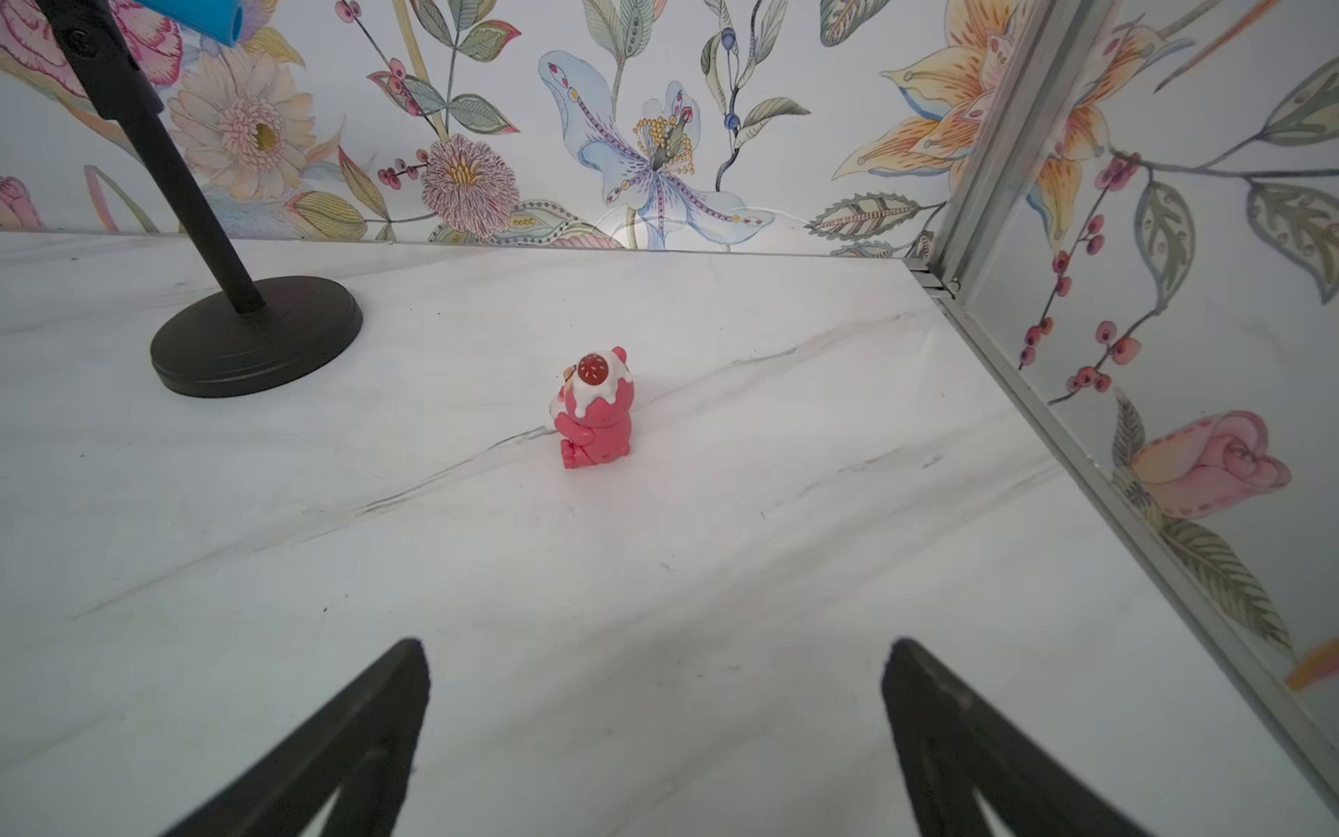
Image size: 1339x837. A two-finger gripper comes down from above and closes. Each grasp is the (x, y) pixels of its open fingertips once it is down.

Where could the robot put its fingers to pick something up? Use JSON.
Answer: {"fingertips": [[519, 416], [669, 403]]}

